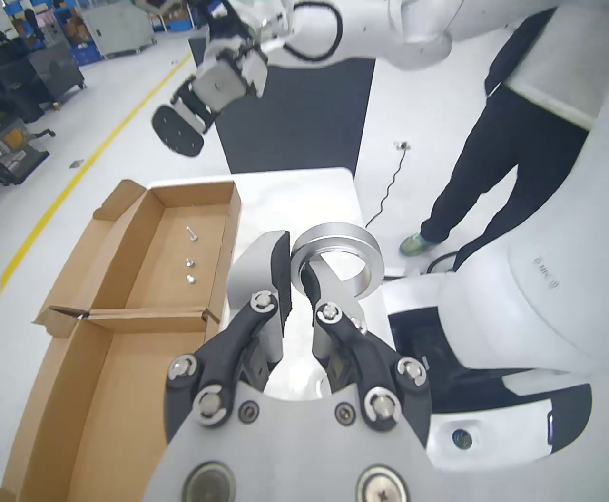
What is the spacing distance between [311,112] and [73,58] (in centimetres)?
451.1

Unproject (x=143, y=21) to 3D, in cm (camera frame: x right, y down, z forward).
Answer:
(-295.5, -449.7, 393.4)

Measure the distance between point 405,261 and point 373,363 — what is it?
1379 mm

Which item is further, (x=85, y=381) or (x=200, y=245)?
(x=200, y=245)

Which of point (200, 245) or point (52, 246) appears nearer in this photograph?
point (200, 245)

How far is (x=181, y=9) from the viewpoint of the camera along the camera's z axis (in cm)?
433.1

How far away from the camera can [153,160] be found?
2.009 meters

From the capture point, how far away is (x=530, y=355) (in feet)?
0.880

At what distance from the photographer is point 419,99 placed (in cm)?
247.8

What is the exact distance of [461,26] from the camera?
12.78 inches

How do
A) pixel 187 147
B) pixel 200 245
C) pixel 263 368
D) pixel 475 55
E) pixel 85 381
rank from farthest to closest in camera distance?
pixel 475 55, pixel 200 245, pixel 85 381, pixel 187 147, pixel 263 368

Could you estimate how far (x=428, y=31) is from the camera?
346mm

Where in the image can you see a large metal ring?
(343, 230)

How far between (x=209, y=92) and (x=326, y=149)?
1.093 metres

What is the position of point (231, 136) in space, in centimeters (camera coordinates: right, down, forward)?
(-33.9, -61.4, 116.5)

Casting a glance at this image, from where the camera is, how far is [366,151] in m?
1.916

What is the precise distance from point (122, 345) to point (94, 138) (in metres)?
3.012

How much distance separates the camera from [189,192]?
555 millimetres
